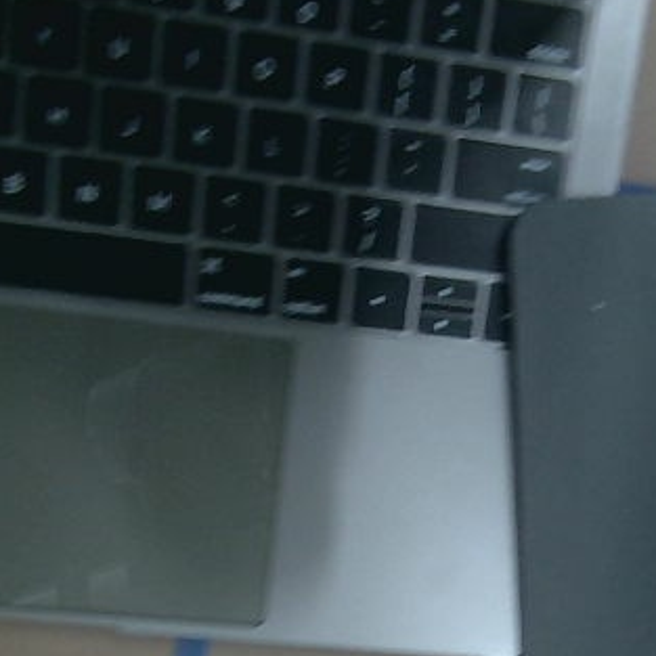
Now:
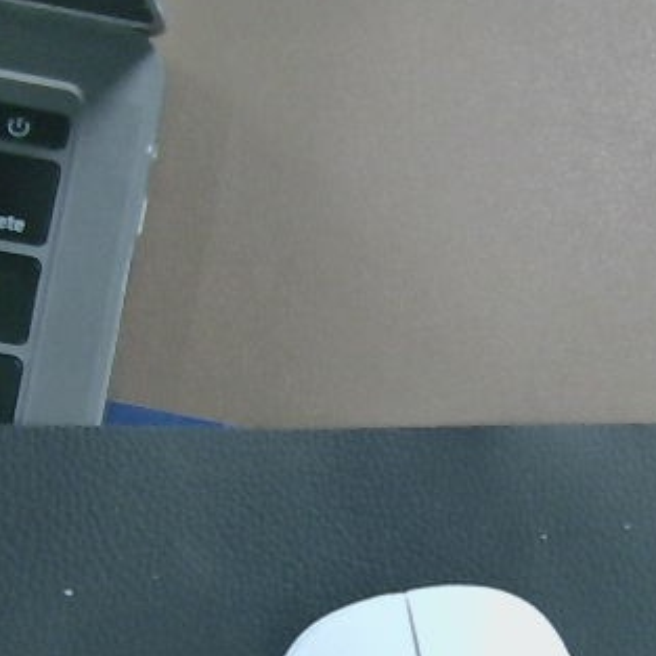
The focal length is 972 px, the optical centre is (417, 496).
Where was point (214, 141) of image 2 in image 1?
out of view
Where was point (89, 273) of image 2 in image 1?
[606, 91]
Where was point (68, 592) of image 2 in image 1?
[603, 306]
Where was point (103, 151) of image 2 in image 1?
[613, 1]
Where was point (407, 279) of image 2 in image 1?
out of view
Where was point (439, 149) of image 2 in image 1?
out of view
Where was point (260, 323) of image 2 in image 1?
out of view
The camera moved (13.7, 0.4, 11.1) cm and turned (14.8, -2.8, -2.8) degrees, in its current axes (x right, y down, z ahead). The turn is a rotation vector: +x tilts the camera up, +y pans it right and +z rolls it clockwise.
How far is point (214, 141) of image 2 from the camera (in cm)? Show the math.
Match in image 1: out of view, so can't triangulate
Depth by eye ≈ 19.7 cm
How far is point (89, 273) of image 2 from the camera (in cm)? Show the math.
Match in image 1: (606, 91)
Lens distortion: small
With the camera's turn undone = (606, 91) rotated by (-14.8, 2.8, 2.8) degrees = (654, 370)
Shift in x = 654 − 89 = 565 px
Pixels from centre = 654 − 417 = 237 px
Depth = (focal length × move right − pixels from centre × move ahead) ÷ shift = (972 × 13.7 − 237 × 11.1) ÷ 565 = (13316.4 − 2630.7) ÷ 565 = 10685.7 ÷ 565 = 18.9 cm
